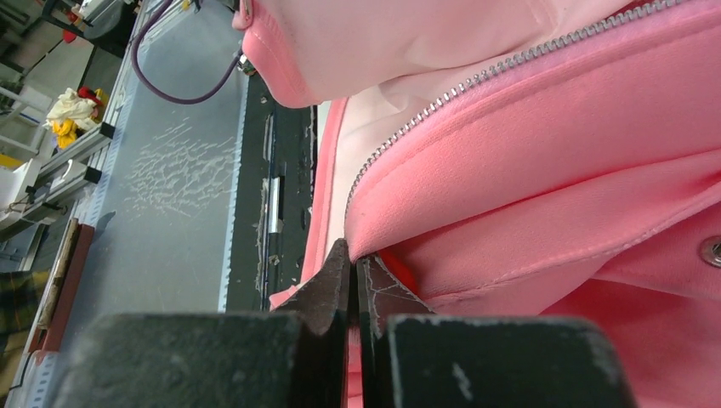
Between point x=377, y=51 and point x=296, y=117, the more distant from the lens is point x=296, y=117.
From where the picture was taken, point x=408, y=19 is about 234mm away.
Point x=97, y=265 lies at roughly 573mm from the camera.
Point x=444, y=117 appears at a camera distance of 115mm.
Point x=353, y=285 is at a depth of 103mm.
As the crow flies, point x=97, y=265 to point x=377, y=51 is 573mm.
